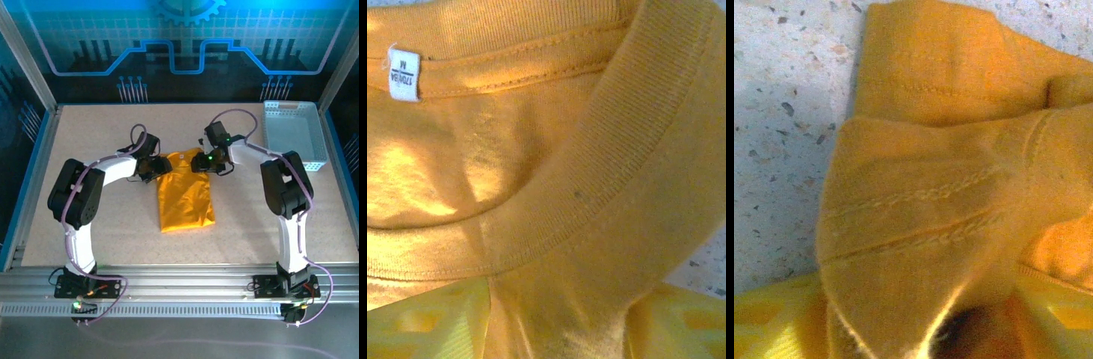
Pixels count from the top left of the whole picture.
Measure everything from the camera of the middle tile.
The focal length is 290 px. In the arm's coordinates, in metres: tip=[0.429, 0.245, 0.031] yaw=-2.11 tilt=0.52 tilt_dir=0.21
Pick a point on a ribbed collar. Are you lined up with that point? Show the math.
Ribbed collar: pixel (633, 150)
Where the gripper would land: (555, 291)
Error right in the picture ≈ 0.024 m
Error up in the picture ≈ 0.044 m
Picture right, in the arm's axes = (cos(yaw), sin(yaw)) = (cos(-2.11), sin(-2.11)) = (-0.513, -0.858)
Picture up, in the arm's axes = (-sin(yaw), cos(yaw)) = (0.858, -0.513)
Move = error right · picture right + error up · picture up = 0.024 · (-0.513, -0.858) + 0.044 · (0.858, -0.513) = (0.025, -0.043) m
Goal = tip + move = (0.429, 0.245) + (0.025, -0.043) = (0.454, 0.202) m
Length of the move = √(0.025² + (-0.043)²) = 0.050 m
Lined up (within 0.02 m)? 0.050 ≥ 0.02, so no
